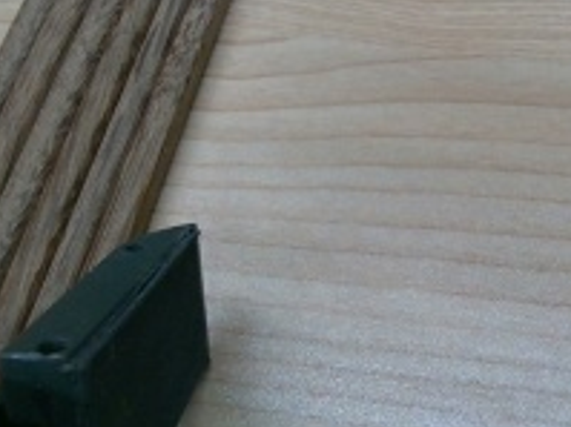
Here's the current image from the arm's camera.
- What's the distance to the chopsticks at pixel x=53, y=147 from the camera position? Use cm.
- 12.6 centimeters
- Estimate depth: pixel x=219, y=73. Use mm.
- 138 millimeters
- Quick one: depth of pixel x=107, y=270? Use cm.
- 7.9 centimeters
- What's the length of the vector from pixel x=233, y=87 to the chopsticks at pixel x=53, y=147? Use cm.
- 3.7 centimeters
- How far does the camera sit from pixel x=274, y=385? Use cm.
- 10.2 centimeters
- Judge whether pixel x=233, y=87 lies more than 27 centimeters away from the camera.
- no
